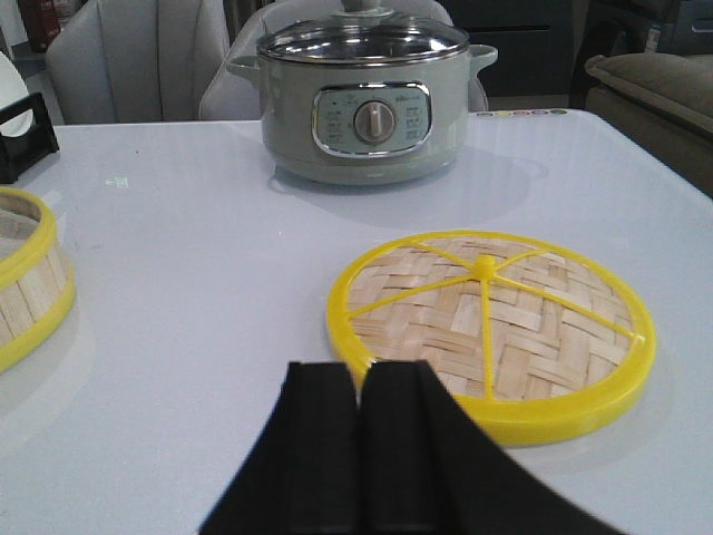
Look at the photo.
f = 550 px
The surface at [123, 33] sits 1.43 meters from the camera.
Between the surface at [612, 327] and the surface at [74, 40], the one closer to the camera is the surface at [612, 327].
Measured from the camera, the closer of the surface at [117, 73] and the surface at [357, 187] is the surface at [357, 187].
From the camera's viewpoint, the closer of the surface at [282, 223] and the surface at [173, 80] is the surface at [282, 223].
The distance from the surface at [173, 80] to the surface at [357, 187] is 1.02 meters.
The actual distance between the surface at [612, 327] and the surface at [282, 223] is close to 0.32 meters.
